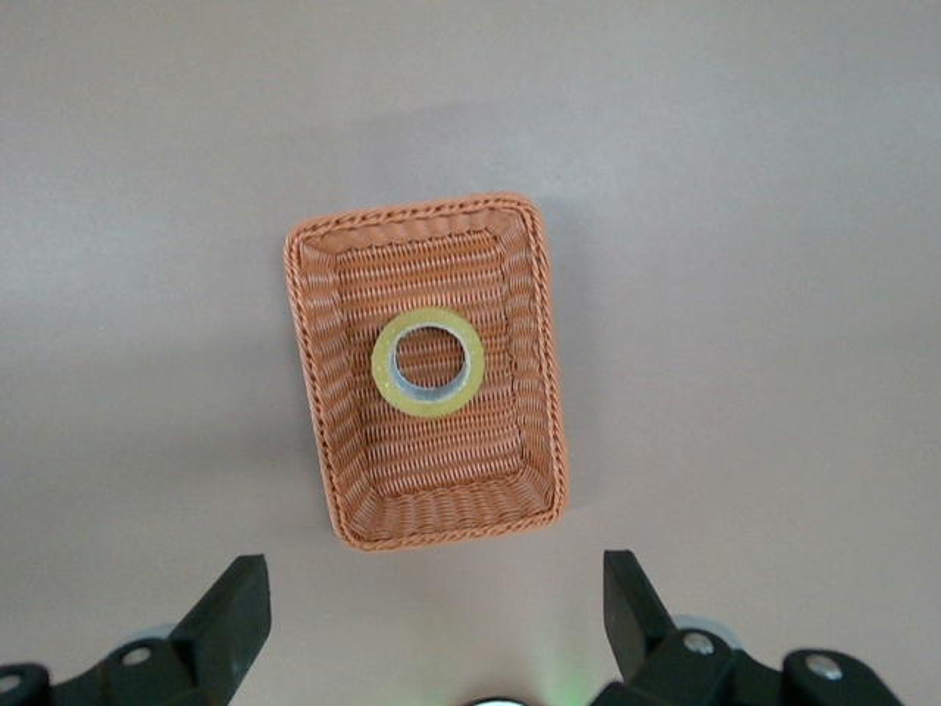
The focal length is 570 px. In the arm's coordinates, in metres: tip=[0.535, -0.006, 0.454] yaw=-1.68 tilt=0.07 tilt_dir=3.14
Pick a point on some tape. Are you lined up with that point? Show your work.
Tape: pixel (409, 397)
Going straight down, the gripper lands at: (455, 339)
Offset right in the picture ≈ -0.048 m
Offset up in the picture ≈ -0.060 m
Picture right, in the arm's axes = (cos(yaw), sin(yaw)) = (cos(-1.68), sin(-1.68)) = (-0.109, -0.994)
Picture up, in the arm's axes = (-sin(yaw), cos(yaw)) = (0.994, -0.109)
Move = offset right × picture right + offset up × picture up = -0.048 × (-0.109, -0.994) + (-0.060) × (0.994, -0.109) = (-0.054, 0.054) m
Goal = tip + move = (0.535, -0.006) + (-0.054, 0.054) = (0.481, 0.048) m
Length of the move = √((-0.054)² + 0.054²) = 0.076 m
Lined up (within 0.02 m)? 0.076 ≥ 0.02, so no
